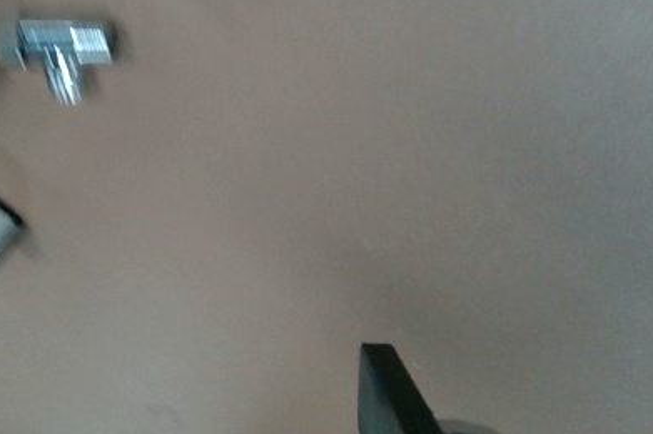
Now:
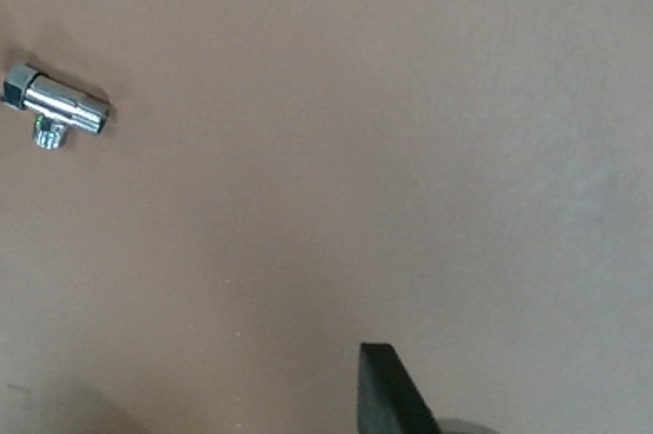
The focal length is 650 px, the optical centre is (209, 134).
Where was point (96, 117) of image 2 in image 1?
[103, 41]
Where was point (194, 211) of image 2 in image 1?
[253, 108]
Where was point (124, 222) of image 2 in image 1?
[185, 158]
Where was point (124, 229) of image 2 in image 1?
[189, 166]
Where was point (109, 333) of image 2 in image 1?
[223, 302]
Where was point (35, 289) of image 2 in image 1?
[128, 281]
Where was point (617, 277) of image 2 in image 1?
out of view
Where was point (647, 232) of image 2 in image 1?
out of view
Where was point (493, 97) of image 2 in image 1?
out of view
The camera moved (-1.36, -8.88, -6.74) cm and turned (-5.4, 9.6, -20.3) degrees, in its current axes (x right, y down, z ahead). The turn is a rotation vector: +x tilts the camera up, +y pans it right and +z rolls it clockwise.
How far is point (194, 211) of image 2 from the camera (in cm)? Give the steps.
Same point in image 1: (253, 108)
Lens distortion: small
Without the rotation = (253, 108) rotated by (5.4, -9.6, 20.3) degrees = (163, 45)
Disparity in y = 45 − 211 = -166 px
Pixels from centre = 45 − 134 = -89 px
Depth = (focal length × move down − pixels from centre × move ahead) ÷ disparity = (650 × (-8.88) − (-89) × (-6.74)) ÷ (-166) = (-5772 − 599.86) ÷ (-166) = -6371.86 ÷ (-166) = 38.4 cm
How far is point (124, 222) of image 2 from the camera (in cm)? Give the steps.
Same point in image 1: (185, 158)
Lens distortion: small
Without the rotation = (185, 158) rotated by (5.4, -9.6, 20.3) degrees = (80, 68)
Disparity in y = 68 − 222 = -154 px
Pixels from centre = 68 − 134 = -66 px
Depth = (focal length × move down − pixels from centre × move ahead) ÷ disparity = (650 × (-8.88) − (-66) × (-6.74)) ÷ (-154) = (-5772 − 444.84) ÷ (-154) = -6216.84 ÷ (-154) = 40.4 cm
